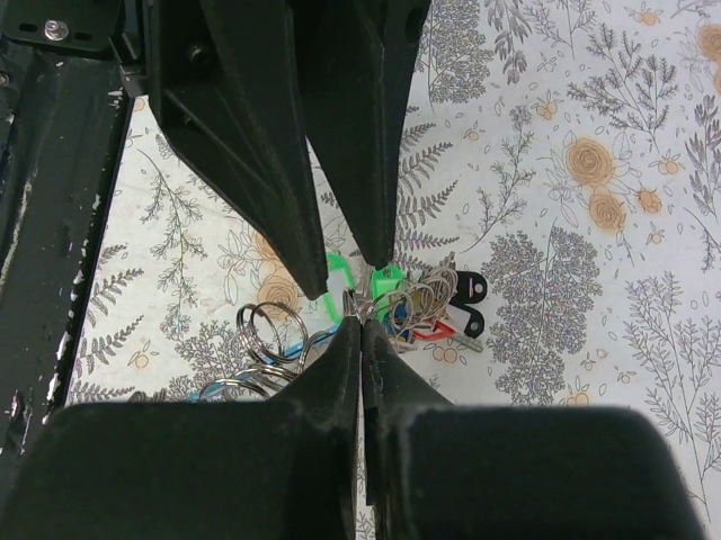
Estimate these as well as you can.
Does the point at [576, 128] appear closer to the camera than the point at [128, 294] in this picture?

No.

Does the point at [694, 316] appear closer to the camera than the point at [136, 62] in this picture?

No.

Does the point at [188, 50] appear closer to the camera than the point at [34, 432] in this picture?

Yes.

Give me the range from the camera to the point at [540, 177].

~32.6 cm.

Tell me how far it is between the point at [188, 50] and the point at [128, 294].

~19.4 cm.

